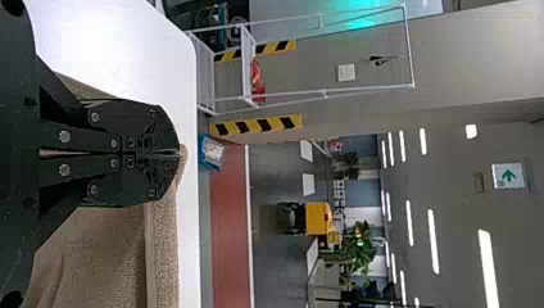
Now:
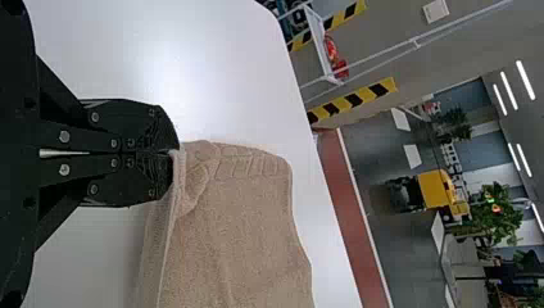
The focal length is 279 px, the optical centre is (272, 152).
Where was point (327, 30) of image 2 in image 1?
[258, 54]
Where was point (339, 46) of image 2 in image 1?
[263, 73]
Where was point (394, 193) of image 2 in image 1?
[283, 215]
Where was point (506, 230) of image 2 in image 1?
[362, 262]
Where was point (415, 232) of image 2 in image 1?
[291, 254]
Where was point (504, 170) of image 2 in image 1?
[374, 211]
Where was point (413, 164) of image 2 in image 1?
[307, 192]
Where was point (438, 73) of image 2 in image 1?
[336, 124]
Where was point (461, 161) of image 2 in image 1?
[346, 197]
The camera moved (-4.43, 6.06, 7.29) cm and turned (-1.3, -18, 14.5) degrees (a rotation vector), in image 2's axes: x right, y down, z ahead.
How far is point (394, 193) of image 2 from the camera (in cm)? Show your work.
Match in image 1: (283, 215)
Lens distortion: small
Without the rotation = (283, 215) rotated by (1.3, 18, -14.5) degrees = (390, 196)
Disparity in x = 390 - 394 = -4 px, too small to triangulate
Depth: about 429.9 cm
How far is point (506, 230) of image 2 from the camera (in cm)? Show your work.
Match in image 1: (362, 262)
Lens distortion: small
Without the rotation = (362, 262) rotated by (1.3, 18, -14.5) degrees = (503, 232)
Disparity in x = 503 - 506 = -3 px, too small to triangulate
Depth: about 687.7 cm
